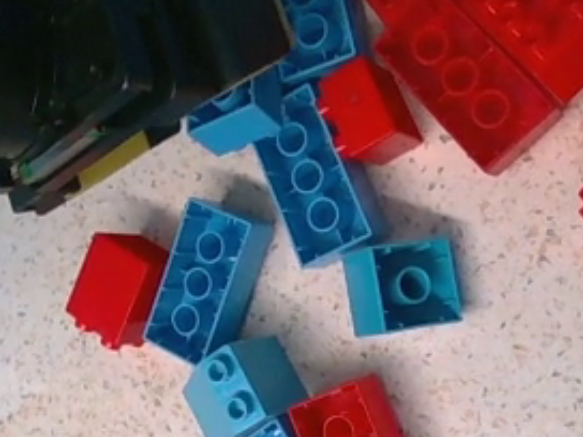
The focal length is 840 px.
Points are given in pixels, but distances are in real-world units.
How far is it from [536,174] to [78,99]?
16.6 centimetres

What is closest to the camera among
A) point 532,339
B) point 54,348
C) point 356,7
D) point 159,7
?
point 159,7

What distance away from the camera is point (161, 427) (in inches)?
14.61

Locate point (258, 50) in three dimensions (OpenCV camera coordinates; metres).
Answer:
(-0.010, -0.050, 0.258)

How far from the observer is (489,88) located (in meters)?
0.292

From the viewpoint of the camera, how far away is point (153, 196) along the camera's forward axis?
0.379 m

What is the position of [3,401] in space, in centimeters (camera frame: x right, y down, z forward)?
(-14.5, 9.3, 41.4)

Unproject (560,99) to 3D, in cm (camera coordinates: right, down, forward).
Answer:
(8.4, -3.7, 26.8)

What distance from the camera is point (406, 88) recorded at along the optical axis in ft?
1.076

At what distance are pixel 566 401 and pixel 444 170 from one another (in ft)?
0.312

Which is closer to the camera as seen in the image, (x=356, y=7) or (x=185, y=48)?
(x=185, y=48)

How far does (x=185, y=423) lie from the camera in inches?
14.41

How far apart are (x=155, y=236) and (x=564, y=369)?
183 millimetres

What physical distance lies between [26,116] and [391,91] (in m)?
0.138

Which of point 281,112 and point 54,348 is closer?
point 281,112

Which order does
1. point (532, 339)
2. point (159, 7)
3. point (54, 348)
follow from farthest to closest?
point (54, 348)
point (532, 339)
point (159, 7)

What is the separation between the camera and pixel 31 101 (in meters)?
0.228

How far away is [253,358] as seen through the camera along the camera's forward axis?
12.69 inches

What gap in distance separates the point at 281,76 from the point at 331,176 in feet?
0.142

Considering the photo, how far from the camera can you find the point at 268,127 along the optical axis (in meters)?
0.318

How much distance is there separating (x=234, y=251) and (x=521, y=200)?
11.4 centimetres

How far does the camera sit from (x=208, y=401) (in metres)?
0.336

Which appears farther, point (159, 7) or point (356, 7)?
point (356, 7)
